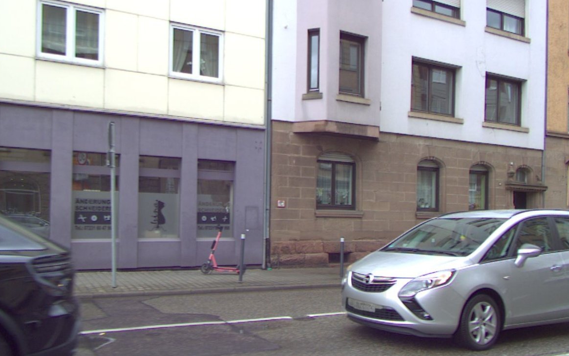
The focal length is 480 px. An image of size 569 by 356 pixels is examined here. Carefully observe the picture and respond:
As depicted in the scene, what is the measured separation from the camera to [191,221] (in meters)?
12.3

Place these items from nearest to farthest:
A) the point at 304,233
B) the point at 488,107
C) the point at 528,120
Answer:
the point at 304,233 < the point at 528,120 < the point at 488,107

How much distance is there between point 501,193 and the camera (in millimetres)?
19061

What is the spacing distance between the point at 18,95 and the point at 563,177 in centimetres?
2090

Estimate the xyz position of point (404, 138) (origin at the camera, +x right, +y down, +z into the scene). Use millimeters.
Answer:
(3876, -1244, 16623)

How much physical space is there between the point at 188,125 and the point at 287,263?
4.69 meters

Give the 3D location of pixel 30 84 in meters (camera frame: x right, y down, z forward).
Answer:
(-5.77, -2.05, 10.41)

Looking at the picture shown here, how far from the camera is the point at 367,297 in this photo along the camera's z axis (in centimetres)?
590

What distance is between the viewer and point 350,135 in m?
15.4

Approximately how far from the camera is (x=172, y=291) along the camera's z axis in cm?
939

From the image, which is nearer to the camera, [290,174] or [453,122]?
[290,174]

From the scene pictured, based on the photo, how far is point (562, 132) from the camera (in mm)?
21042

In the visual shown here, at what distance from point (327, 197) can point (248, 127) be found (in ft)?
11.4

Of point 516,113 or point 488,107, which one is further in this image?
point 488,107

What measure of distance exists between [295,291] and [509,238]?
4582 millimetres

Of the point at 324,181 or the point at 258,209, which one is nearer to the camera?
the point at 258,209

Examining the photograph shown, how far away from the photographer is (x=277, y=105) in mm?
13842

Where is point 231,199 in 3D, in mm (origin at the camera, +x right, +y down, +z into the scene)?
(-1470, 570, 12946)

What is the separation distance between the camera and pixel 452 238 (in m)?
8.04

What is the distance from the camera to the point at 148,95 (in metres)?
11.9

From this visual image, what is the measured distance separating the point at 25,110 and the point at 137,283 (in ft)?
15.1

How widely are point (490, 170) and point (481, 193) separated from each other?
840mm

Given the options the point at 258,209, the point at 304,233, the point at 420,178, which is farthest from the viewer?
the point at 420,178
